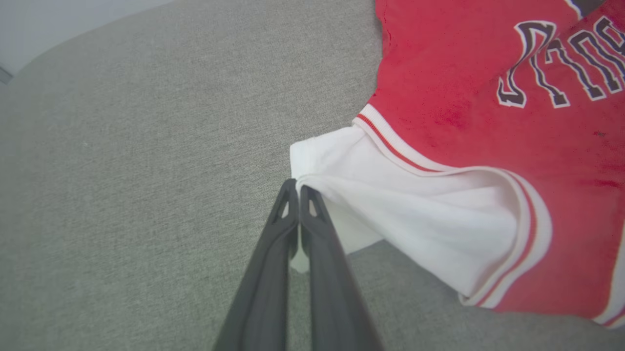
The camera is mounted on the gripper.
Query: How far would I have to move to get from the surface at (x=499, y=98) to the surface at (x=249, y=92) in a straight line? Tell me briefly.
Result: They're about 18.7 cm apart.
Query: Would the surface at (x=136, y=270) be farther from the viewpoint than the surface at (x=499, y=98)?
Result: No.
Query: Find the depth of the surface at (x=249, y=92). Tell me briefly.
Result: The depth is 19.3 cm.
Query: Say whether the surface at (x=68, y=187) is located less than 9.3 cm from the camera that shot this.
Result: No.
Query: At what distance from the camera does the surface at (x=388, y=258) appear? Tell me briefly.
Result: About 13.4 cm from the camera.
Query: Which one is deeper in the image, the surface at (x=243, y=332) or the surface at (x=198, y=226)? Tell me briefly.
Result: The surface at (x=198, y=226) sits farther back.
Query: Now find how far the surface at (x=136, y=270) is from the surface at (x=68, y=187). Tell me briefly.
Result: Close to 9.7 cm.
Query: How long would a straight line from the surface at (x=388, y=258) to the surface at (x=198, y=226) be? Tell me briefly.
Result: Approximately 11.6 cm.
